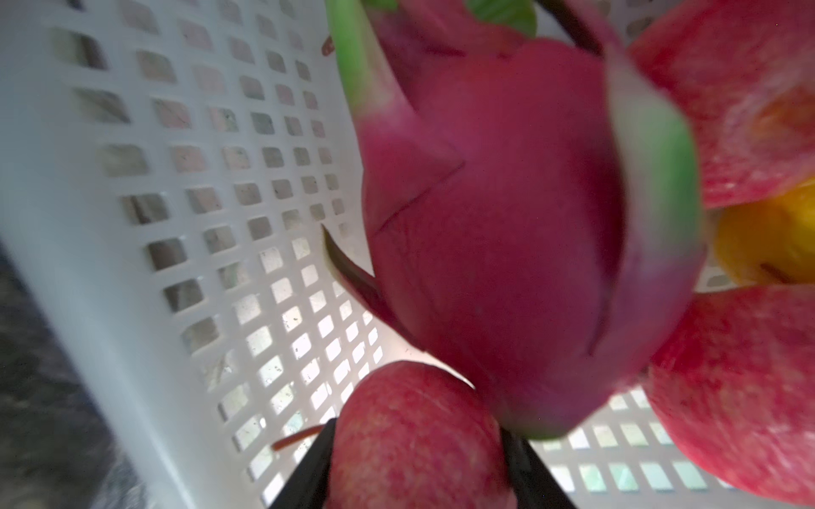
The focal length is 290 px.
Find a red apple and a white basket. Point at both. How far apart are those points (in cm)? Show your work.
Red apple: pixel (417, 453), depth: about 6.9 cm
White basket: pixel (151, 122), depth: about 6.9 cm
Gap in the image plane: about 9.9 cm
Depth gap = 6.9 - 6.9 = 0.0 cm
Straight-line distance = sqrt(gap in the image plane^2 + depth gap^2) = sqrt(9.9^2 + 0.0^2) = 9.9 cm
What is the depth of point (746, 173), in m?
0.073
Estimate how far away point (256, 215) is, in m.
0.093
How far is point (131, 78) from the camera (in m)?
0.067
